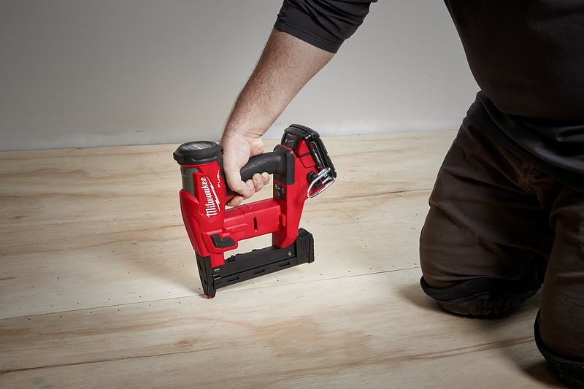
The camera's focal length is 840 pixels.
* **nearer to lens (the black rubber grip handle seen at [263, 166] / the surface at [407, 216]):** the black rubber grip handle seen at [263, 166]
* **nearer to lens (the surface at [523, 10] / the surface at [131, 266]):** the surface at [523, 10]
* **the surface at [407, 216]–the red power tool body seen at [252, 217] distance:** 46 centimetres
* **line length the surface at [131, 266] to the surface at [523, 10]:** 83 centimetres
